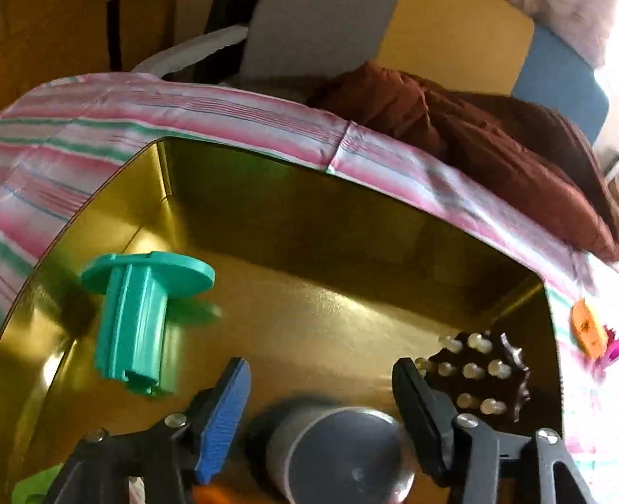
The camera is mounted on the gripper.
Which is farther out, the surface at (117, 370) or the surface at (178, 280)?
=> The surface at (178, 280).
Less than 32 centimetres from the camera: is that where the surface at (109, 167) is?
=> Yes.
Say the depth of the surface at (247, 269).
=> 17.5 centimetres.
